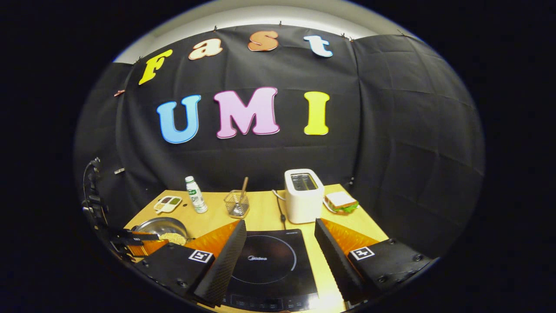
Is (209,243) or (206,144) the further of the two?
(206,144)

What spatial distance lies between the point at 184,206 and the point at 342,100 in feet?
4.145

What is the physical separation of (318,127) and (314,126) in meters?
0.032

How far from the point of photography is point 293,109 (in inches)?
31.97

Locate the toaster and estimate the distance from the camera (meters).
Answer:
(304, 195), 0.440 meters

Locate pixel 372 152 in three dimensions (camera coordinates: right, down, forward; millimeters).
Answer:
(676, -60, 835)

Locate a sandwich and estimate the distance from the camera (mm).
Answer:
[341,202], 511 mm

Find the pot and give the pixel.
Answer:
(163, 227)

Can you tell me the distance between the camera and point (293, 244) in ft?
1.095

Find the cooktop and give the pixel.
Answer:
[269,265]

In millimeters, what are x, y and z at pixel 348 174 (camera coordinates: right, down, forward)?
(555, 134, 1004)

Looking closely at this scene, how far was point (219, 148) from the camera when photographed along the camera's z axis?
830 mm

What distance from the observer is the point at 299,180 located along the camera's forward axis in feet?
1.812

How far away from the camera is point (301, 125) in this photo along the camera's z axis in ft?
2.781

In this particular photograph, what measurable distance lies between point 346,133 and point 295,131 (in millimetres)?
386

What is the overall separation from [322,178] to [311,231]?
59.4 cm

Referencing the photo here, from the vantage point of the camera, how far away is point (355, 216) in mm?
467

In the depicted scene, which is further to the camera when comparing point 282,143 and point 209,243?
point 282,143

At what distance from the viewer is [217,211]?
1.923 ft

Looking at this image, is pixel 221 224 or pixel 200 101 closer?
pixel 221 224

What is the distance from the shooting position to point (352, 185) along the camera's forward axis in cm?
101.4
